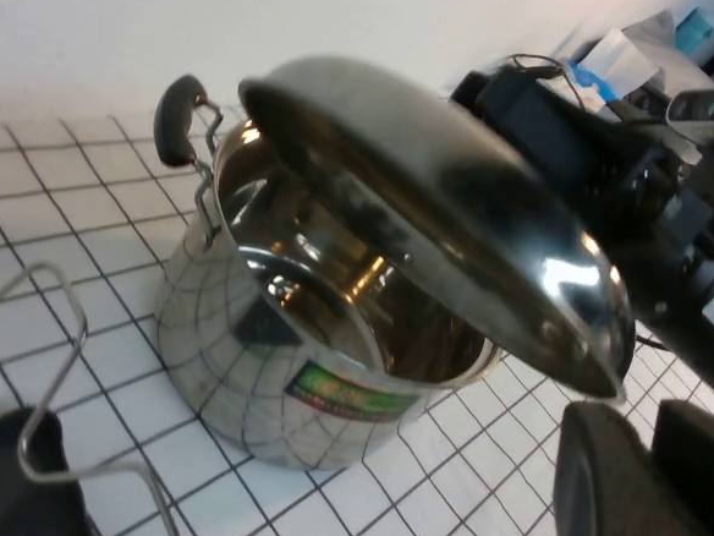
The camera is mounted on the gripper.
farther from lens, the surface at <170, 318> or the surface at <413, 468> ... surface at <413, 468>
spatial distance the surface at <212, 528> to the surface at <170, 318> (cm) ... 13.6
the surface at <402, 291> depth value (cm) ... 57.5
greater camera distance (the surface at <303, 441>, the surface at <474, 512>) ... surface at <474, 512>
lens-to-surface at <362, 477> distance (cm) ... 56.7
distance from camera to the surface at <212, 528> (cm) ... 46.6
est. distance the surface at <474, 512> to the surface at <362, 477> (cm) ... 10.9
